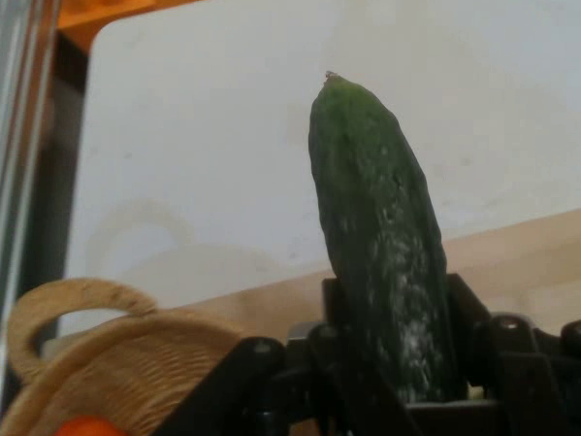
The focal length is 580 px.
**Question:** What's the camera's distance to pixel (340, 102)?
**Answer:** Around 17.6 cm

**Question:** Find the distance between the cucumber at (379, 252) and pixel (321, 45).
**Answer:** Around 40.7 cm

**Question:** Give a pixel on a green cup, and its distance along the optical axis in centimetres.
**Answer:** I don't see any green cup in this image.

